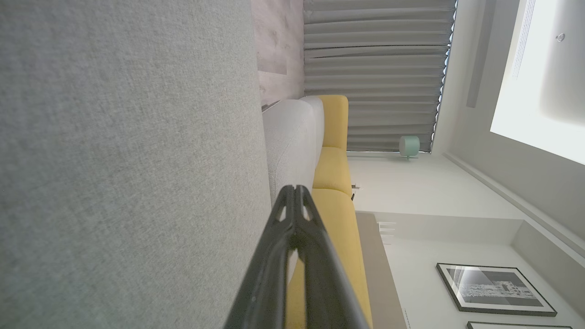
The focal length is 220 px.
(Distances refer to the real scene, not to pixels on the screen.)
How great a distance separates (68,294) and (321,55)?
3.586 m

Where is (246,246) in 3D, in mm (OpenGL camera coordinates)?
(-59, -93, -288)

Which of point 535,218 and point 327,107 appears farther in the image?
point 327,107

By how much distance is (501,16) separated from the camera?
234.1 centimetres

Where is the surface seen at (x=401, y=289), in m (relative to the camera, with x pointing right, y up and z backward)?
(0.759, -0.801, -1.527)

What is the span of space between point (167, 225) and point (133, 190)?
0.036 meters

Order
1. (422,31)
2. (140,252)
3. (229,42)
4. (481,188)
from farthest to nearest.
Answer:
(422,31)
(481,188)
(229,42)
(140,252)

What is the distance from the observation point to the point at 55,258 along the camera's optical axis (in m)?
0.085

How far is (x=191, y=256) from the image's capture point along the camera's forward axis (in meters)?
0.174

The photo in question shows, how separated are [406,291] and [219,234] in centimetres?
172.2

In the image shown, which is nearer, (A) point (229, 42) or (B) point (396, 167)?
(A) point (229, 42)

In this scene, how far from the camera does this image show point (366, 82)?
3222mm

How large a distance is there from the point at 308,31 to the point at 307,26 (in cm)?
5.7

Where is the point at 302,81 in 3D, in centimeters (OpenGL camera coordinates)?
(13.9, 131.0, -312.8)

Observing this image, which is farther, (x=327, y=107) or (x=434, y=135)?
(x=434, y=135)

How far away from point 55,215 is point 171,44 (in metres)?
0.121

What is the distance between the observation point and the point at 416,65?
3.045m

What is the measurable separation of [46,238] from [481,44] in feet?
13.017

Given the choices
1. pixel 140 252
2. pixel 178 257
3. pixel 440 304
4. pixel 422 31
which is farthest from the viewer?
pixel 422 31

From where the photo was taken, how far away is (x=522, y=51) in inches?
84.40

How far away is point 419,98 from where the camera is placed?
10.496ft

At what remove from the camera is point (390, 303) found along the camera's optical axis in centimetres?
116.8

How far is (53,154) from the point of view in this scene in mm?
84
